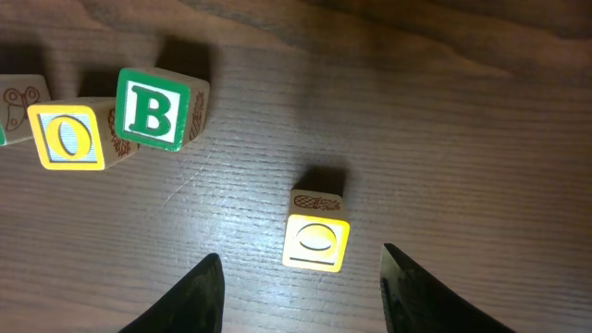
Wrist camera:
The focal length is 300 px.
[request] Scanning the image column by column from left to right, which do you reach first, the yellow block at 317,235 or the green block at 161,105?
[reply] the green block
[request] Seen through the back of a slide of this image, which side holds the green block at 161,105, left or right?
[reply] right
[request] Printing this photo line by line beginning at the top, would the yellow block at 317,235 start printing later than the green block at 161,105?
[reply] yes
